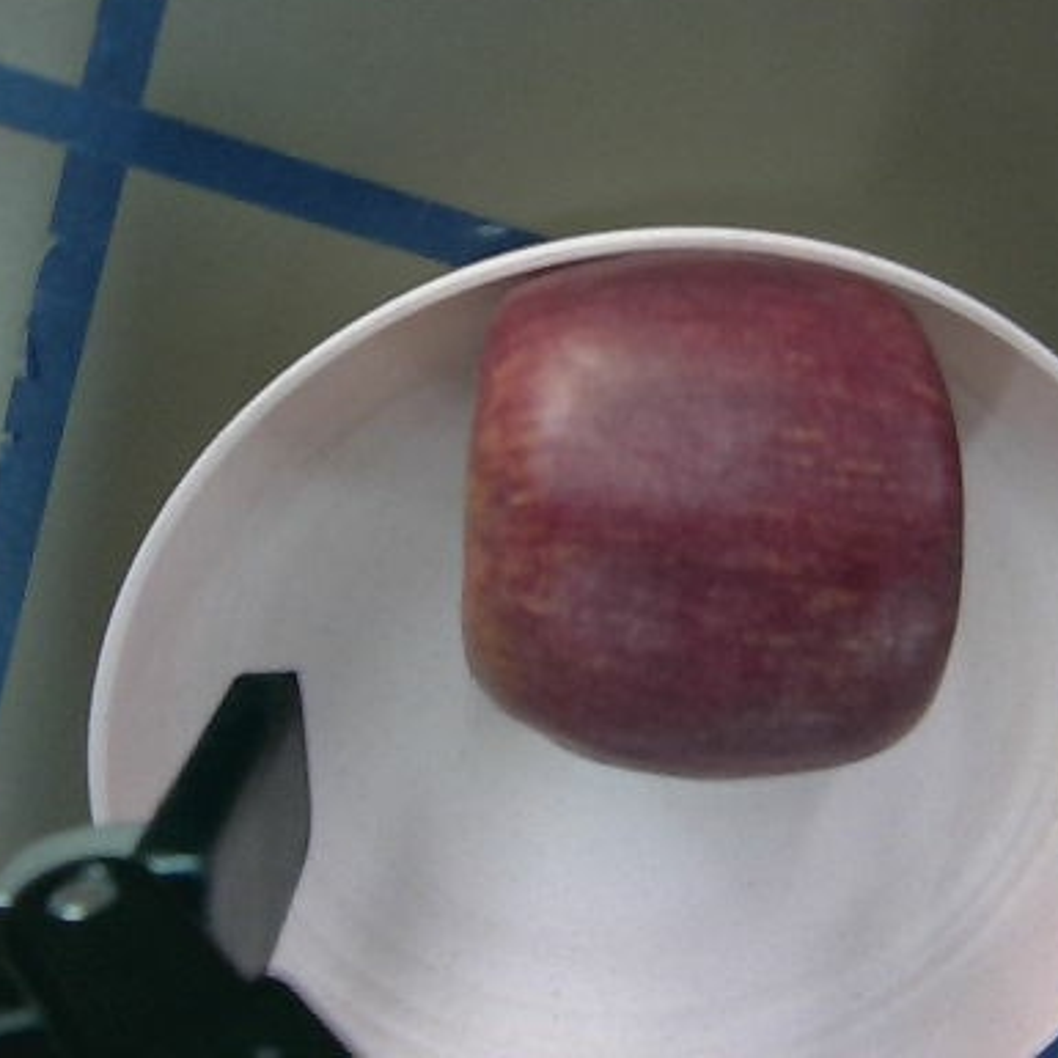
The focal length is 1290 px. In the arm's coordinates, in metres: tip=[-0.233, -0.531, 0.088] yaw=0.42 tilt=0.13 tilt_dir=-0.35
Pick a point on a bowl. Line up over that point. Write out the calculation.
Bowl: pixel (512, 894)
Where the gripper would land: (686, 706)
Error right in the picture: about -0.024 m
Error up in the picture: about -0.087 m
Picture right, in the arm's axes = (cos(yaw), sin(yaw)) = (cos(0.42), sin(0.42)) = (0.913, 0.408)
Picture up, in the arm's axes = (-sin(yaw), cos(yaw)) = (-0.408, 0.913)
Move = error right * picture right + error up * picture up = -0.024 * (0.913, 0.408) + (-0.087) * (-0.408, 0.913) = (0.014, -0.089) m
Target = tip + move = (-0.233, -0.531) + (0.014, -0.089) = (-0.219, -0.620) m
Length of the move = sqrt(0.014^2 + (-0.089)^2) = 0.090 m
Lined up before moving (within 0.02 m)? 0.090 >= 0.02, so no
